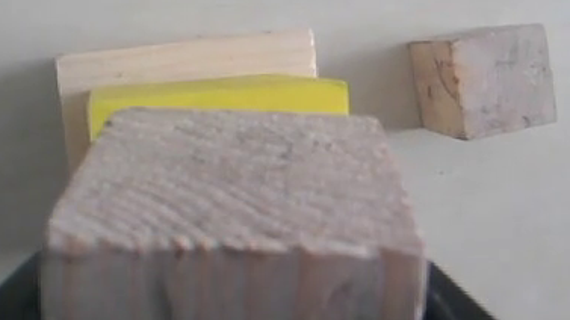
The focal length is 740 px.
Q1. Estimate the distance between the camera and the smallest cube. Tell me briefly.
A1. About 28.4 centimeters from the camera.

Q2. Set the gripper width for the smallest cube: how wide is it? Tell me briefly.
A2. 5.2 centimeters wide.

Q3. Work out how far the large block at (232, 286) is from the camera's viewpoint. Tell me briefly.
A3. Roughly 8.5 centimeters from the viewpoint.

